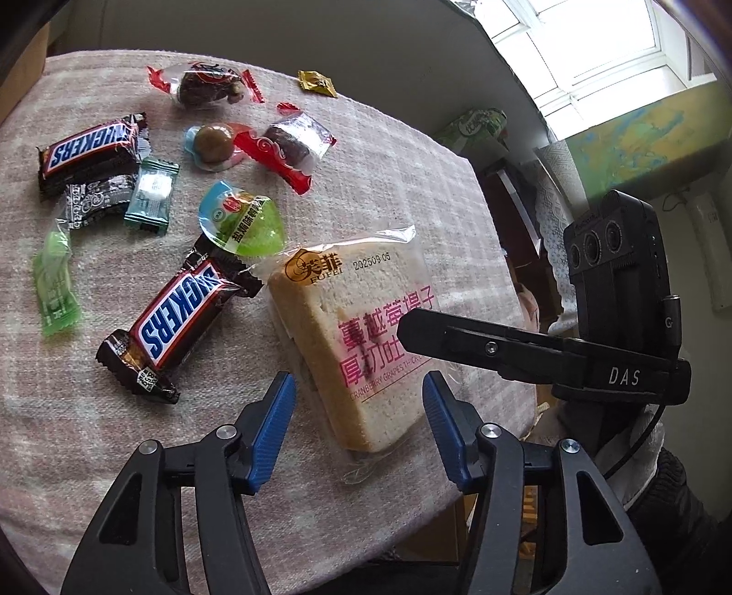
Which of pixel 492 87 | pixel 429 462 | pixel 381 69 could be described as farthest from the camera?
pixel 492 87

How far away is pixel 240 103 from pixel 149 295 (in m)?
0.147

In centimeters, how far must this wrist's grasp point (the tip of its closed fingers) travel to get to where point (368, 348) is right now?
1.4

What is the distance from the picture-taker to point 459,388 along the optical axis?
0.746 feet

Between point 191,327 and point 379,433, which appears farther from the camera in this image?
point 379,433

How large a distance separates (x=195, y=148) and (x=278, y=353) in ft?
0.429

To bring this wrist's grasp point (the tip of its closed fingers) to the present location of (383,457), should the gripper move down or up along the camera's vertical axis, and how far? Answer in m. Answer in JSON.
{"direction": "down", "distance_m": 0.064}

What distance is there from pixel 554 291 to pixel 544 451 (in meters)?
1.286

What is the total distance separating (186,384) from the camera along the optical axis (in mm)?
107

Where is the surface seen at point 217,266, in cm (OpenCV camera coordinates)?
(-6.9, -1.8, 12.3)

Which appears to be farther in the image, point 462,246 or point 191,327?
point 462,246

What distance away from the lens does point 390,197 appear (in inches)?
9.33

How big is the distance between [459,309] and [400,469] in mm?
154

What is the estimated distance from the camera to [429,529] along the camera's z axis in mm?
168

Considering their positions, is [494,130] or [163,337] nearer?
[163,337]

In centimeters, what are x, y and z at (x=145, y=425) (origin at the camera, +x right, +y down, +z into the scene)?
(-9.5, 5.4, 8.8)

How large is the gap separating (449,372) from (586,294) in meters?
0.126

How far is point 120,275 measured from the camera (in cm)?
9.8

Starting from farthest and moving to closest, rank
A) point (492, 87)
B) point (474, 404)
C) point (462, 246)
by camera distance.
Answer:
point (492, 87)
point (462, 246)
point (474, 404)

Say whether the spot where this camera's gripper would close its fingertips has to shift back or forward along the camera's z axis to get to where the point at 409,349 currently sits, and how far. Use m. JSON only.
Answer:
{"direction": "back", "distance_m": 0.018}

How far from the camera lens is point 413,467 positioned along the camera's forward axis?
17.5 cm

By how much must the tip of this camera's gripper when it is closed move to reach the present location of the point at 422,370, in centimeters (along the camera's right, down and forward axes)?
(3.5, 0.2, 2.1)

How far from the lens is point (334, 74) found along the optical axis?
51.9 cm

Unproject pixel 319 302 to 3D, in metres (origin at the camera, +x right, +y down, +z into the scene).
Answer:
(-0.018, -0.001, 0.122)

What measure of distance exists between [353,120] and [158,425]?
29.2cm

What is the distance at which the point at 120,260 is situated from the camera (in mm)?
99

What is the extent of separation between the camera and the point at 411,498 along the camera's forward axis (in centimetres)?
16.6
